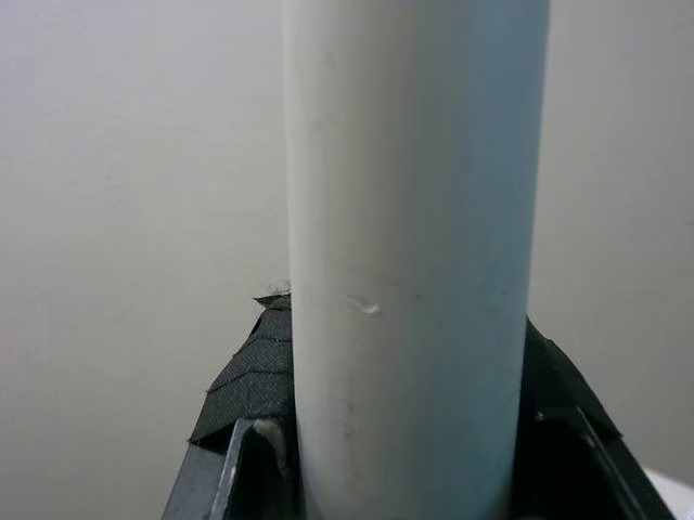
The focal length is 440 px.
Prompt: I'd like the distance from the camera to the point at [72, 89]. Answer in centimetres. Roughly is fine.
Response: 44 centimetres, roughly.

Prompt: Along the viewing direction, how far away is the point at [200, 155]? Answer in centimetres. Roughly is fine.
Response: 45 centimetres, roughly.

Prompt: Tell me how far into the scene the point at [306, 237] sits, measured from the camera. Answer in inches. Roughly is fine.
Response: Estimated at 2 inches.

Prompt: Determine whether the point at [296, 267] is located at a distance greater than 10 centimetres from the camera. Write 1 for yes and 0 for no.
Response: 0

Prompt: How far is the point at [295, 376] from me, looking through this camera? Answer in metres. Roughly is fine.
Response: Its depth is about 0.06 metres.

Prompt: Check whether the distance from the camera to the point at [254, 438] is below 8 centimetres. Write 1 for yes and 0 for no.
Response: 1

